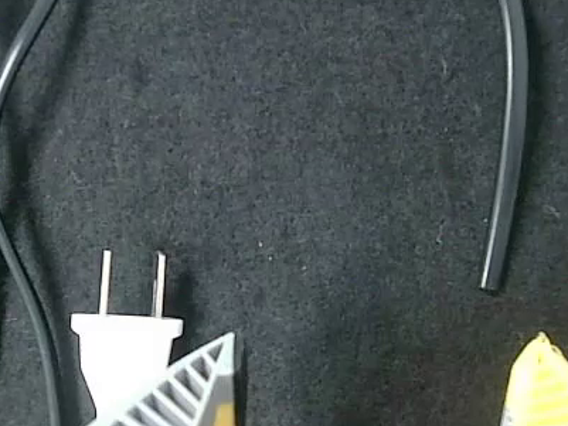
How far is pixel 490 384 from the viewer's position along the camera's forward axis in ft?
0.441

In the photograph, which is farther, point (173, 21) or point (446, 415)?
point (173, 21)

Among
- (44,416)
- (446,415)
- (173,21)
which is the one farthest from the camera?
(173,21)

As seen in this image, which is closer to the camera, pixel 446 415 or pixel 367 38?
pixel 446 415

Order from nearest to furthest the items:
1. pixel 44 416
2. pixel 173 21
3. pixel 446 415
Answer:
pixel 446 415, pixel 44 416, pixel 173 21

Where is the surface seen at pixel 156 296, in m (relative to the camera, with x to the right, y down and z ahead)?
(-0.031, 0.020, 0.154)

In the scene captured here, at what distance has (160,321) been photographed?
0.475 feet

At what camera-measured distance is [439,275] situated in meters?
0.143

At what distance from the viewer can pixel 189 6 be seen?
17.8 cm

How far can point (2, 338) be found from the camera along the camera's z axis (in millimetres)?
164

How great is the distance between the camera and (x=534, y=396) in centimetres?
9.8

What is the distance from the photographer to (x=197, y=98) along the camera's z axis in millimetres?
170

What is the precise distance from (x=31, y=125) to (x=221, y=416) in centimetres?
11.0

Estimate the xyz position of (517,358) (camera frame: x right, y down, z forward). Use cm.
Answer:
(4.9, 3.1, 13.5)

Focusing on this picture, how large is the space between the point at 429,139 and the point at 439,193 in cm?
1.3

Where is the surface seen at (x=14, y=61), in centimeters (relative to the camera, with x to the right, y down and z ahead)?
(-7.5, -4.2, 18.1)

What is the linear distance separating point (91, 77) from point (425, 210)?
9.8 cm

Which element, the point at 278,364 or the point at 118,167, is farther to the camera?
the point at 118,167

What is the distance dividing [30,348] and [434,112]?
0.115m

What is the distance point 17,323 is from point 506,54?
5.39 inches

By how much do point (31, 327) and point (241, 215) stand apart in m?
0.061

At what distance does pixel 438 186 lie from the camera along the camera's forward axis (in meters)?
0.149

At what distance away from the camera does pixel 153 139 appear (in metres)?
0.169
